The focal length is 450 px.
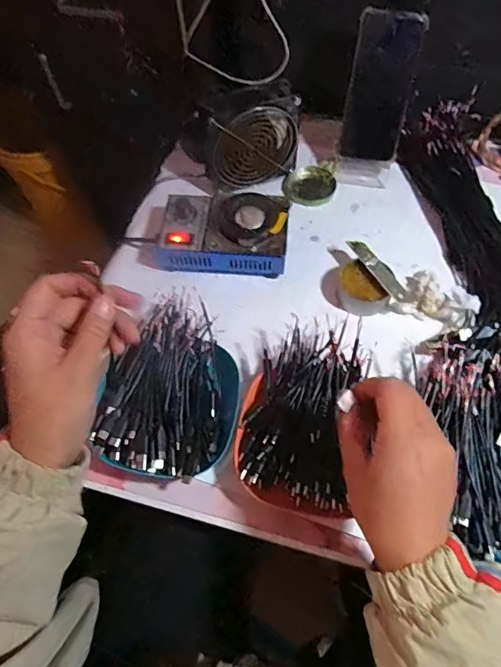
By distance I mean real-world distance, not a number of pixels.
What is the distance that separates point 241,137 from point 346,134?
151mm

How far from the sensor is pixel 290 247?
55.8cm

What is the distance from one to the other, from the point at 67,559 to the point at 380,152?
582mm

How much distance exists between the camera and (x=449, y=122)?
0.607 m

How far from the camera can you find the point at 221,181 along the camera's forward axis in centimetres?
58.3

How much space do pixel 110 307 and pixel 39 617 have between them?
229mm

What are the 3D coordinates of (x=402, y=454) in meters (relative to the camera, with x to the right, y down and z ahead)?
(0.096, 0.077, 0.284)

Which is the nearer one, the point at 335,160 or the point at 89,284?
the point at 89,284

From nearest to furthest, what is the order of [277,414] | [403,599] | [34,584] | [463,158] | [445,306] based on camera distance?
[403,599], [34,584], [277,414], [445,306], [463,158]

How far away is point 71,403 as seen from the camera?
294 mm

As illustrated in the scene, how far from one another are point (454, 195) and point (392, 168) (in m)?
0.091

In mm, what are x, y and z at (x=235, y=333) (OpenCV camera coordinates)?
(-17, 0, 503)

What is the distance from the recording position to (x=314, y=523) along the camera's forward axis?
1.324ft

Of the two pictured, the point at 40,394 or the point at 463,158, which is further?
the point at 463,158

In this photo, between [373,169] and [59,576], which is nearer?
[59,576]

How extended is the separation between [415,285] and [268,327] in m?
0.181

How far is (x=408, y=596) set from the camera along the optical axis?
0.272 m

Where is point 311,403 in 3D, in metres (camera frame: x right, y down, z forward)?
(0.058, 0.066, 0.421)

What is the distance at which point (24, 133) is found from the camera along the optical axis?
0.925 meters

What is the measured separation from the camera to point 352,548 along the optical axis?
39.6cm

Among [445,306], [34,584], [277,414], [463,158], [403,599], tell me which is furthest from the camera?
[463,158]

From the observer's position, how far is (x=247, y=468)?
15.50 inches

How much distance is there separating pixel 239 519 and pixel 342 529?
3.68 inches
